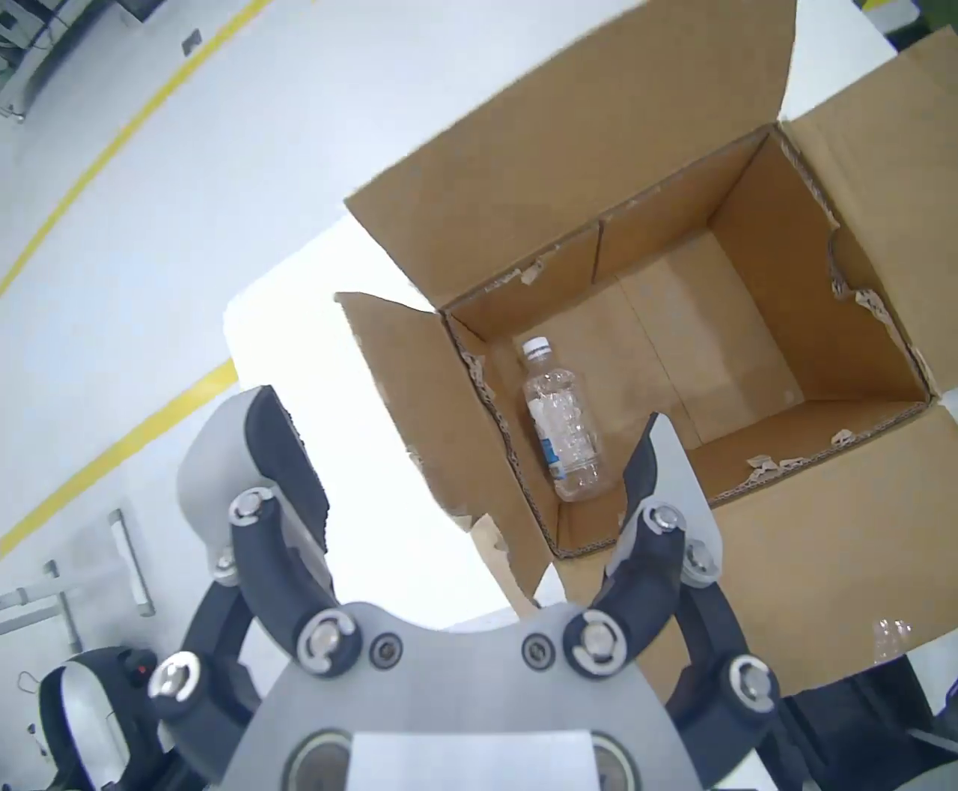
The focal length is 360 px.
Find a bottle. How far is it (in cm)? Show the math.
Pixel: (566, 432)
Edges: (535, 338), (588, 497)
Size in the image = √((588 − 535)² + (497 − 338)²) = 168 px
Actual size ≈ 18.3 cm
Distance = focal length × actual size / size in the image = 360 × 18.3 / 168 = 39.2 cm
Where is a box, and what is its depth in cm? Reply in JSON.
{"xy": [730, 273], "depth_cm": 39.1}
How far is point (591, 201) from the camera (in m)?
0.267
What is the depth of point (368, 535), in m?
0.501
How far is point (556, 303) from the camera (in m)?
0.417
